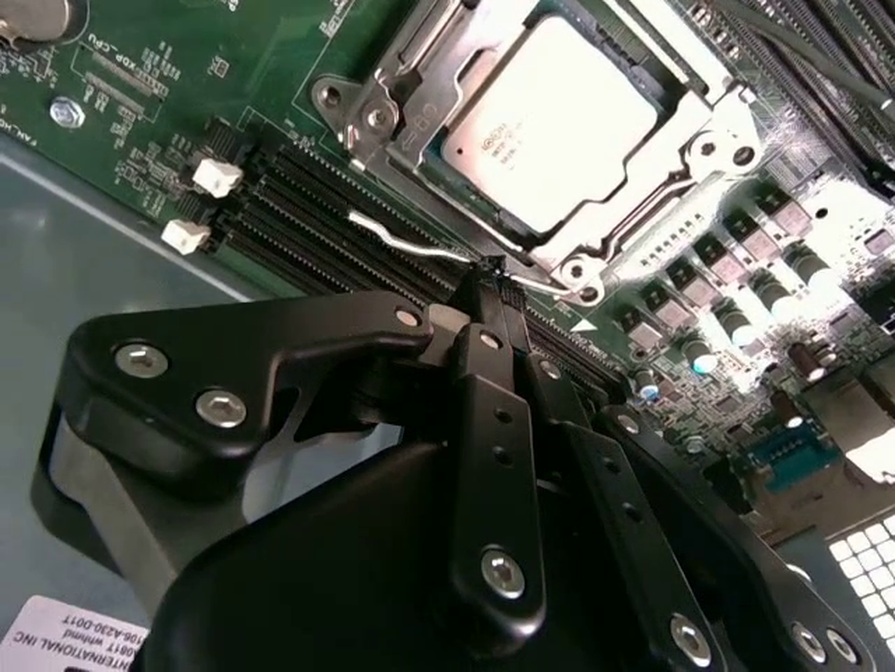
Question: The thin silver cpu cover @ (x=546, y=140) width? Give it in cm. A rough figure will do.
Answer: about 4cm

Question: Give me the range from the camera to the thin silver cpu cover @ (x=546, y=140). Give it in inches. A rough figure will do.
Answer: about 5in

